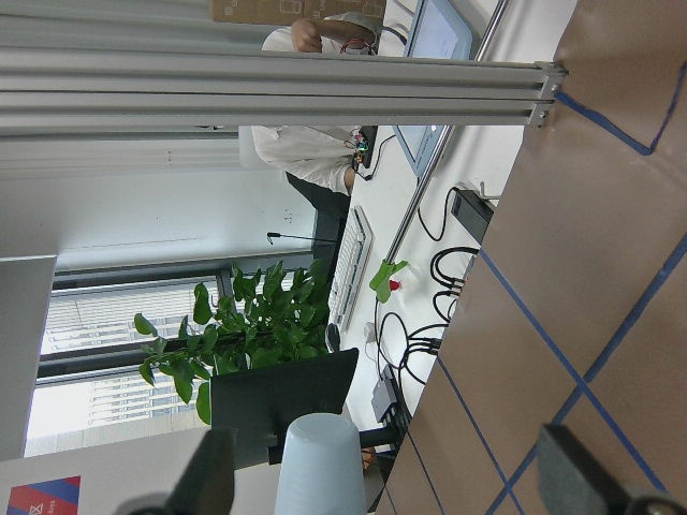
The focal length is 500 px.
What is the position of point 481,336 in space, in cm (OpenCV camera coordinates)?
(20.0, 11.7, 73.8)

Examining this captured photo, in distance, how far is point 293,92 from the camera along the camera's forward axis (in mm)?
456

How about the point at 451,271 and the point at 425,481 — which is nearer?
the point at 451,271

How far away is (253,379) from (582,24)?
0.830 metres

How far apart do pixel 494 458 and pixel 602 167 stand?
455mm

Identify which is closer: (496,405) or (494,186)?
(496,405)

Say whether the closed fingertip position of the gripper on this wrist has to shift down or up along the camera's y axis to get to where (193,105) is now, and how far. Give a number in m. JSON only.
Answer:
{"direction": "up", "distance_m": 0.191}

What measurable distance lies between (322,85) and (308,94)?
1.6 centimetres

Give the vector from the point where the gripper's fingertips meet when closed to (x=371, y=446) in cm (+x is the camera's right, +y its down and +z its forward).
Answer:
(5.2, 40.8, 106.6)

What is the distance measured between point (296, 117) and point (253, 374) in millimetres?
668

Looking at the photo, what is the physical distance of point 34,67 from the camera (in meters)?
0.386

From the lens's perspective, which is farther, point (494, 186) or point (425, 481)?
point (425, 481)

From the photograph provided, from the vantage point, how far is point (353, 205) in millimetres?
1445

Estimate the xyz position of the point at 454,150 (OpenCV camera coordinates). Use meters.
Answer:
(0.196, -0.193, 0.900)

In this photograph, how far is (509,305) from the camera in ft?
2.197

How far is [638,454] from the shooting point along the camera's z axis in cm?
49.2

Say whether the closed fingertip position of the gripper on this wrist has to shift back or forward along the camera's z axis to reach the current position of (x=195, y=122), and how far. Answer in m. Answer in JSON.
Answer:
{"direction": "forward", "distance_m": 0.289}

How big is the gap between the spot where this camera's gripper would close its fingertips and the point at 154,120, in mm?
374

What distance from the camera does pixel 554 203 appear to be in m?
0.572

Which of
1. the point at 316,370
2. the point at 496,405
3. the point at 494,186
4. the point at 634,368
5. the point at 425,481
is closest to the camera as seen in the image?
the point at 634,368

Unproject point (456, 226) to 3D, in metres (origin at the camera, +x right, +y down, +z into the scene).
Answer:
(0.203, -0.056, 0.913)

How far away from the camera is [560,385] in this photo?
58.9 cm

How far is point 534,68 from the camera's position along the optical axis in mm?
529

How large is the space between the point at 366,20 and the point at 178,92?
1.227 metres

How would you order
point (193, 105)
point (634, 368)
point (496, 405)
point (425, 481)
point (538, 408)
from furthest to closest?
point (425, 481), point (496, 405), point (538, 408), point (634, 368), point (193, 105)

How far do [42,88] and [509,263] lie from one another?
548 mm

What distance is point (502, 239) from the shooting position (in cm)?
66.9
